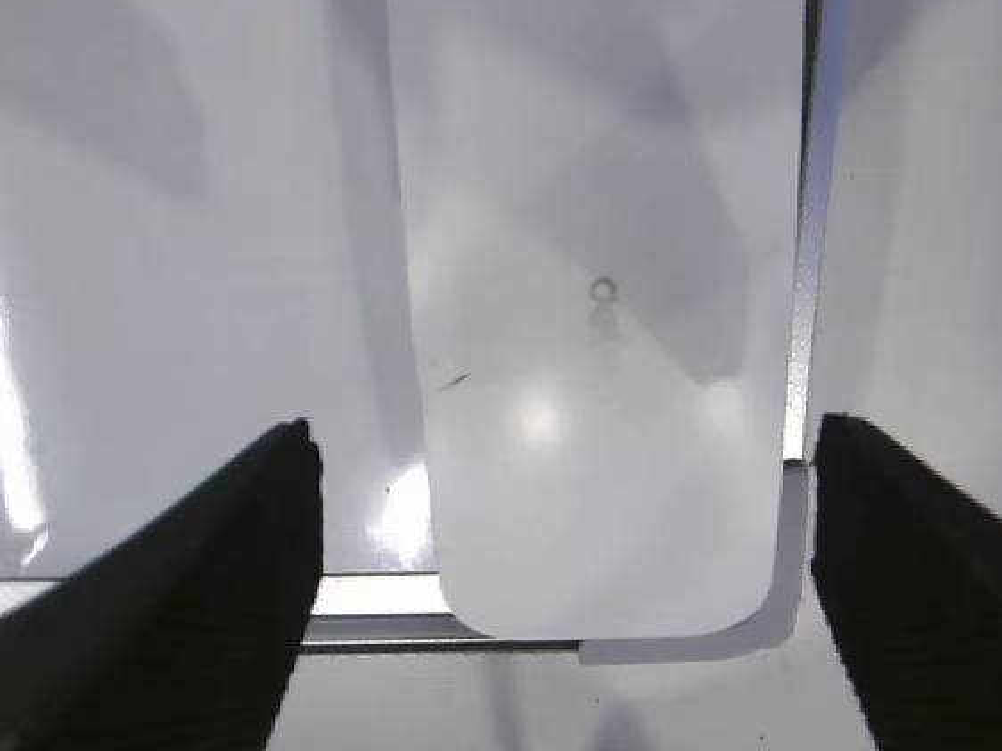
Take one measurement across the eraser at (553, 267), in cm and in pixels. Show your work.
Physical size ≈ 6.0 cm
Opposite edges: (409, 267), (790, 267)
Size in pixels = 790 − 409 = 381 px
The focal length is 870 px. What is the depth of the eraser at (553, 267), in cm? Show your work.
Depth = focal length × physical size / size in pixels = 870 × 6.0 / 381 = 13.7 cm
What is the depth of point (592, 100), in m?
0.131
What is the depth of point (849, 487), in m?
0.106
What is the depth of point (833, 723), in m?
0.225
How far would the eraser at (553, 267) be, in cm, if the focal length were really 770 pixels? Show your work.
Depth = focal length × physical size / size in pixels = 770 × 6.0 / 381 = 12.1 cm
